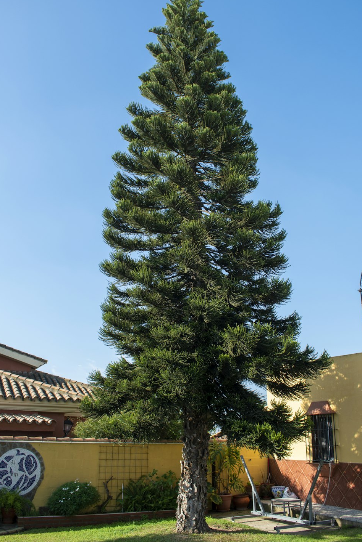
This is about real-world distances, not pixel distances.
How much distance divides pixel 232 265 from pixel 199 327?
1.58m

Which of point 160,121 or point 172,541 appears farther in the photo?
point 160,121

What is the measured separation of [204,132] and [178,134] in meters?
0.82

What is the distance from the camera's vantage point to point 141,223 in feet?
32.9

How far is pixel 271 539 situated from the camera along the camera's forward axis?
7843mm

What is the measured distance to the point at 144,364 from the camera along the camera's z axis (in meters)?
8.61

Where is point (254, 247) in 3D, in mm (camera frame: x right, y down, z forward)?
(1588, -506, 9735)

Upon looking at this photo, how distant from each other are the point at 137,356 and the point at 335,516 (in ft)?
17.0

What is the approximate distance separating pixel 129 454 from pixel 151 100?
8.58 metres

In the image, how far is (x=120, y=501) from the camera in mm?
9643

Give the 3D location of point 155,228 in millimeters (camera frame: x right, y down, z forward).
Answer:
(-575, -952, 10115)

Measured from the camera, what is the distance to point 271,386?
9270 mm

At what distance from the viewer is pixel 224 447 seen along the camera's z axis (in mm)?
11688

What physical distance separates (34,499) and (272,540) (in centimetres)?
464

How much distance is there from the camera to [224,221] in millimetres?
9742

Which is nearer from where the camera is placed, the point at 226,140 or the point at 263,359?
the point at 263,359

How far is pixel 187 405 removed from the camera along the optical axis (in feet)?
28.1

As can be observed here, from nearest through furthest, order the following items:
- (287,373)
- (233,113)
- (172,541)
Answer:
(172,541) → (287,373) → (233,113)

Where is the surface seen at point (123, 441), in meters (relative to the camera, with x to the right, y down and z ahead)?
(-1.20, 3.58, 9.52)

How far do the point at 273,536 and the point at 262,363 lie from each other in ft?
10.3

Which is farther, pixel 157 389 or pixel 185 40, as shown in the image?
pixel 185 40

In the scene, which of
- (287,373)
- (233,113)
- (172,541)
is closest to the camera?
(172,541)

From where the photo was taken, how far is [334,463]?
1060cm
